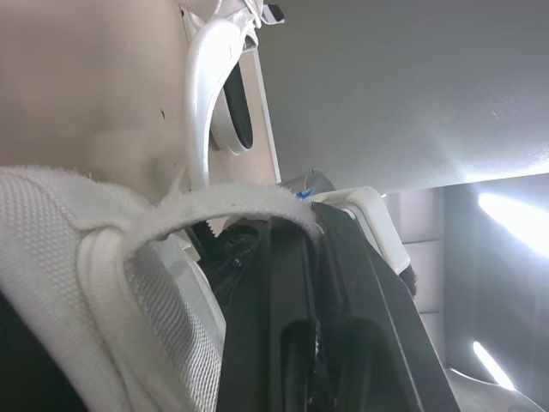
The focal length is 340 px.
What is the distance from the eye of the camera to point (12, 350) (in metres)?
0.07

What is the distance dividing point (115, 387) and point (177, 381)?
0.041 ft

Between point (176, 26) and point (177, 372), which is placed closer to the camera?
point (177, 372)

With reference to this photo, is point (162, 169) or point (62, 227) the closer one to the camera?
point (62, 227)

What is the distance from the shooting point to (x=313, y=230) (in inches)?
2.83

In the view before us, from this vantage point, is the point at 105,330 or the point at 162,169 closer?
the point at 105,330

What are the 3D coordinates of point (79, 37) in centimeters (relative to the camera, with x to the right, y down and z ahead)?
(-9.7, -8.3, 16.3)

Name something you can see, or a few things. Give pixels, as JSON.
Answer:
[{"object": "white strap", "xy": [214, 202]}]

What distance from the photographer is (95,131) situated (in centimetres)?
16.4

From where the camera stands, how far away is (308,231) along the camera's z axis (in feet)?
0.23

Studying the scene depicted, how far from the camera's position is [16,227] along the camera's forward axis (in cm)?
6.1

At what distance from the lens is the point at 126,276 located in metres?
0.06

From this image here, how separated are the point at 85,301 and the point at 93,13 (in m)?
0.18

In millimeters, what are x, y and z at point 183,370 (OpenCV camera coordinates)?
(-20, 36, 73)

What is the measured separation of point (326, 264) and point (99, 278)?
4.4 centimetres

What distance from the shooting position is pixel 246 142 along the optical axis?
0.37 meters

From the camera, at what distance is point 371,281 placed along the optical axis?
0.206 ft

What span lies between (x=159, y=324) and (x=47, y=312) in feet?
0.07
